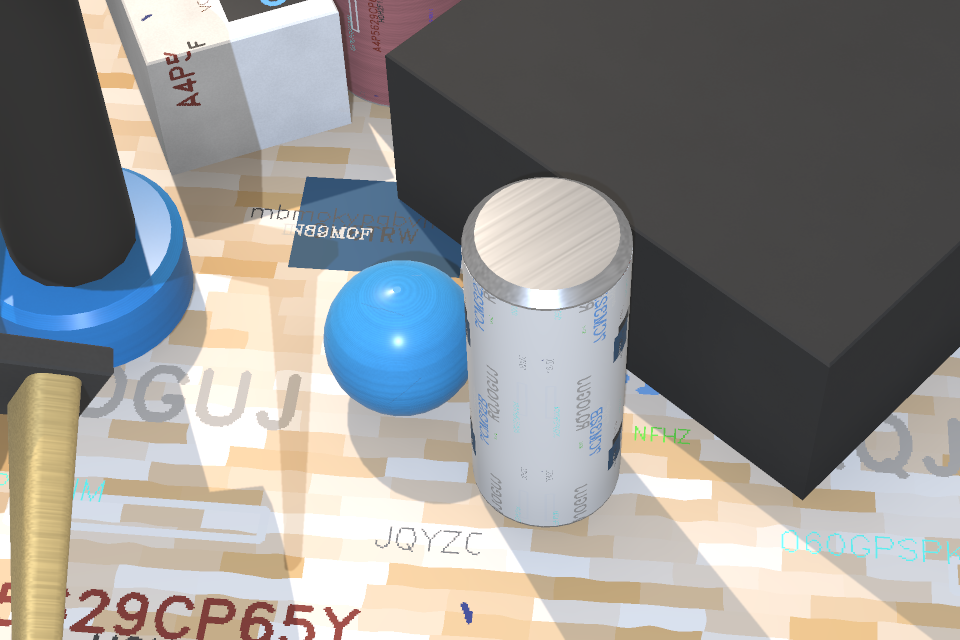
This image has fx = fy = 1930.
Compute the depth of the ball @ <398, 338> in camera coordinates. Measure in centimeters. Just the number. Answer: 67.2
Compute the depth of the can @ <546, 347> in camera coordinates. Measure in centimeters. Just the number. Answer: 59.4
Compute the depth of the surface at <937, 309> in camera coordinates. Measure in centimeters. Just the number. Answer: 67.6
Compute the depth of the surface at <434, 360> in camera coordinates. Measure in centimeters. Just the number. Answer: 67.6
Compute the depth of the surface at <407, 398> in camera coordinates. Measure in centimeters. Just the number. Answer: 68.2
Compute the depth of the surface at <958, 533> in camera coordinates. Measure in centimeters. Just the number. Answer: 67.8
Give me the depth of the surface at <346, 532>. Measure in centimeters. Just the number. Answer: 68.4
